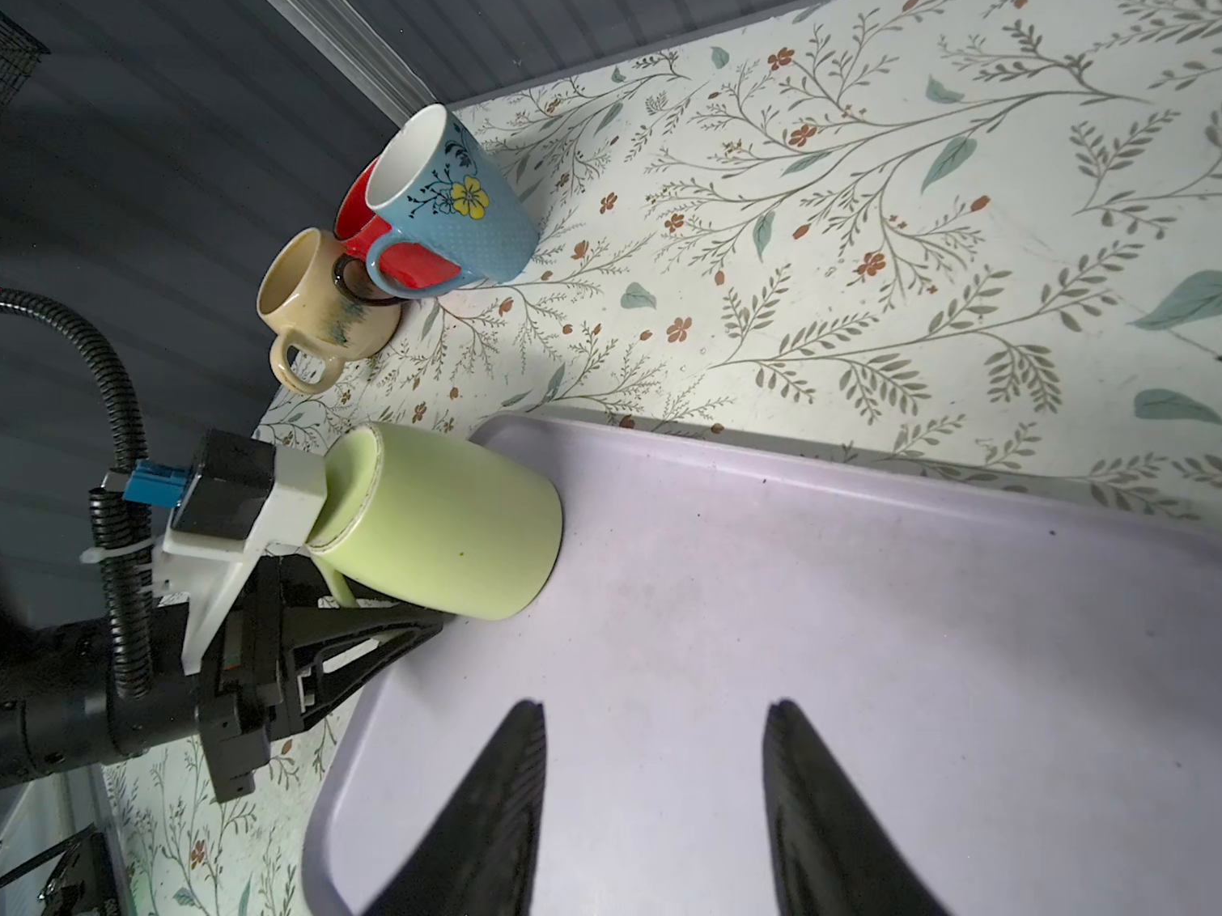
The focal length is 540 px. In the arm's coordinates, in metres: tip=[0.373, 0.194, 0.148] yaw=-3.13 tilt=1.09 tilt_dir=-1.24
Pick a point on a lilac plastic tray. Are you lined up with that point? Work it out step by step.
Lilac plastic tray: pixel (1063, 678)
Where the gripper would land if lowered straight down: (839, 744)
Error right in the picture ≈ 0.073 m
Error up in the picture ≈ 0.015 m
Picture right, in the arm's axes = (cos(yaw), sin(yaw)) = (cos(-3.13), sin(-3.13)) = (-1.000, -0.012)
Picture up, in the arm's axes = (-sin(yaw), cos(yaw)) = (0.012, -1.000)
Move = error right × picture right + error up × picture up = 0.073 × (-1.000, -0.012) + 0.015 × (0.012, -1.000) = (-0.073, -0.016) m
Target = tip + move = (0.373, 0.194) + (-0.073, -0.016) = (0.300, 0.178) m
Length of the move = √((-0.073)² + (-0.016)²) = 0.075 m
Lined up (within 0.02 m)? 0.075 ≥ 0.02, so no
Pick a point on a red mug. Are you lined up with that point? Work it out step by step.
Red mug: pixel (410, 263)
Where the gripper would land if lowered straight down: (839, 744)
Error right in the picture ≈ -0.247 m
Error up in the picture ≈ 0.294 m
Picture right, in the arm's axes = (cos(yaw), sin(yaw)) = (cos(-3.13), sin(-3.13)) = (-1.000, -0.012)
Picture up, in the arm's axes = (-sin(yaw), cos(yaw)) = (0.012, -1.000)
Move = error right × picture right + error up × picture up = -0.247 × (-1.000, -0.012) + 0.294 × (0.012, -1.000) = (0.251, -0.291) m
Target = tip + move = (0.373, 0.194) + (0.251, -0.291) = (0.624, -0.097) m
Length of the move = √(0.251² + (-0.291)²) = 0.384 m
Lined up (within 0.02 m)? 0.384 ≥ 0.02, so no
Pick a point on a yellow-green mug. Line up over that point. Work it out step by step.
Yellow-green mug: pixel (437, 523)
Where the gripper would land if lowered straight down: (839, 744)
Error right in the picture ≈ -0.149 m
Error up in the picture ≈ 0.084 m
Picture right, in the arm's axes = (cos(yaw), sin(yaw)) = (cos(-3.13), sin(-3.13)) = (-1.000, -0.012)
Picture up, in the arm's axes = (-sin(yaw), cos(yaw)) = (0.012, -1.000)
Move = error right × picture right + error up × picture up = -0.149 × (-1.000, -0.012) + 0.084 × (0.012, -1.000) = (0.150, -0.082) m
Target = tip + move = (0.373, 0.194) + (0.150, -0.082) = (0.523, 0.112) m
Length of the move = √(0.150² + (-0.082)²) = 0.171 m
Already lined up (within 0.02 m)? 0.171 ≥ 0.02, so no
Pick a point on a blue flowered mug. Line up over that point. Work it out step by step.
Blue flowered mug: pixel (443, 196)
Where the gripper would land if lowered straight down: (839, 744)
Error right in the picture ≈ -0.185 m
Error up in the picture ≈ 0.297 m
Picture right, in the arm's axes = (cos(yaw), sin(yaw)) = (cos(-3.13), sin(-3.13)) = (-1.000, -0.012)
Picture up, in the arm's axes = (-sin(yaw), cos(yaw)) = (0.012, -1.000)
Move = error right × picture right + error up × picture up = -0.185 × (-1.000, -0.012) + 0.297 × (0.012, -1.000) = (0.189, -0.295) m
Target = tip + move = (0.373, 0.194) + (0.189, -0.295) = (0.562, -0.101) m
Length of the move = √(0.189² + (-0.295)²) = 0.350 m
Already lined up (within 0.02 m)? 0.350 ≥ 0.02, so no
